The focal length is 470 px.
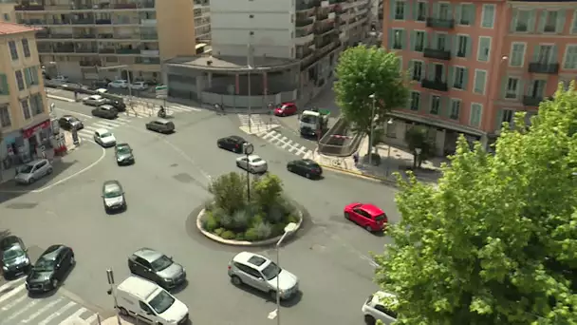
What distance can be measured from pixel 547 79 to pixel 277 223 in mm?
25276

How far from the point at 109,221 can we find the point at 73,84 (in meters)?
53.0

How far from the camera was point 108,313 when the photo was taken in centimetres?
2312

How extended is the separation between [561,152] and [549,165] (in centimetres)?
99

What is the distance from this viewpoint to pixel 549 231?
13320mm

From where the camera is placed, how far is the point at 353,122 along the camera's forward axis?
4362 centimetres

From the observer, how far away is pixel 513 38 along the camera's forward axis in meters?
37.8

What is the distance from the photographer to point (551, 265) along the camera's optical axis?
13.4m

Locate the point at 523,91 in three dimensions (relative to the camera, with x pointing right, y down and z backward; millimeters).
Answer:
(19551, -5885, -38812)

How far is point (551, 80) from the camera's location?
37688 millimetres

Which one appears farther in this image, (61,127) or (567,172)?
(61,127)

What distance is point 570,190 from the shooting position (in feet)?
43.9

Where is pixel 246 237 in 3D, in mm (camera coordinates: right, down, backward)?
(-2641, 4658, -29156)

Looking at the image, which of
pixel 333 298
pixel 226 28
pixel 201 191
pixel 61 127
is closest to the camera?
pixel 333 298

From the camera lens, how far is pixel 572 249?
1216 centimetres

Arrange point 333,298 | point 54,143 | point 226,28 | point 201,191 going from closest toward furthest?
point 333,298, point 201,191, point 54,143, point 226,28

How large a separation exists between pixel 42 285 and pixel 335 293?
603 inches

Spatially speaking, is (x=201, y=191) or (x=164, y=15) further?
(x=164, y=15)

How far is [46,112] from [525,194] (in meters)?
44.9

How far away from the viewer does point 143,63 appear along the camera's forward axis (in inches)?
2970

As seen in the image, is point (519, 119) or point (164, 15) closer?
point (519, 119)

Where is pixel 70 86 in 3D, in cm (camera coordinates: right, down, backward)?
(-3486, -1223, -7462)

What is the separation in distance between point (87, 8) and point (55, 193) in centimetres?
4871
